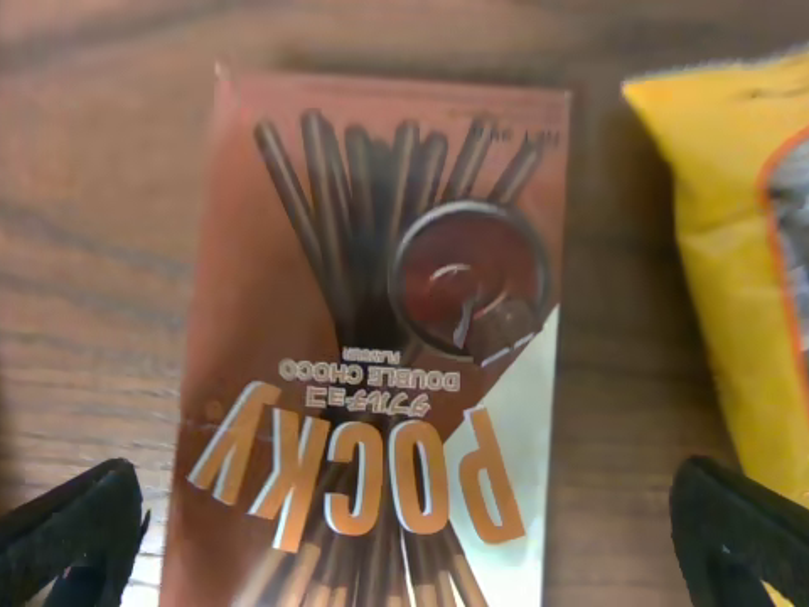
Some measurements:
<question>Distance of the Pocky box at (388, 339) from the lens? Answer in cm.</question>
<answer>10.9 cm</answer>
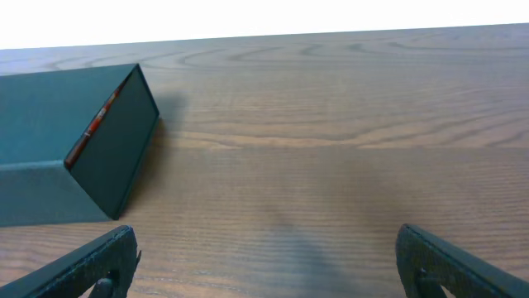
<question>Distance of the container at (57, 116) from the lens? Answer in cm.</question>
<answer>25.6 cm</answer>
